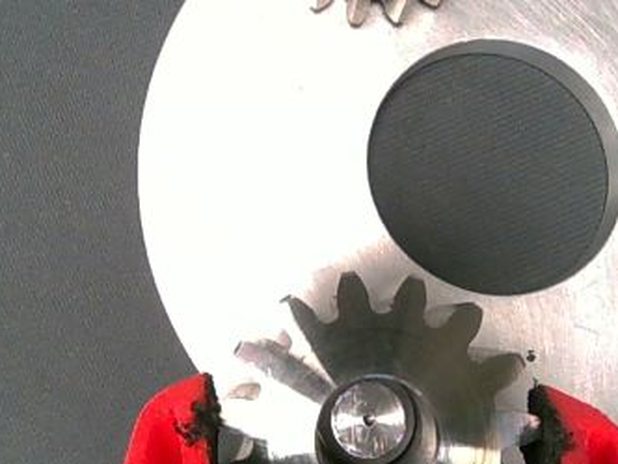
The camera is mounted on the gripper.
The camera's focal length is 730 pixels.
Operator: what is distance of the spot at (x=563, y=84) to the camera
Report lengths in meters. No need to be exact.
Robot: 0.15 meters
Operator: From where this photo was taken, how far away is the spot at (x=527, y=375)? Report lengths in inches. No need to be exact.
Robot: 5 inches
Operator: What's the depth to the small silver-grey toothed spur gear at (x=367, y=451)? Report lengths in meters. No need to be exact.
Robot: 0.09 meters
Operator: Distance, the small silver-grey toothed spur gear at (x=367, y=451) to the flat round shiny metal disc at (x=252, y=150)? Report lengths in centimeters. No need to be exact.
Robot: 7 centimeters
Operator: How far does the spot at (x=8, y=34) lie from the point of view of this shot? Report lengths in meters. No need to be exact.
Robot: 0.14 meters
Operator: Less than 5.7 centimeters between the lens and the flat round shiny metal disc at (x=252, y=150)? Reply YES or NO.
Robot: NO
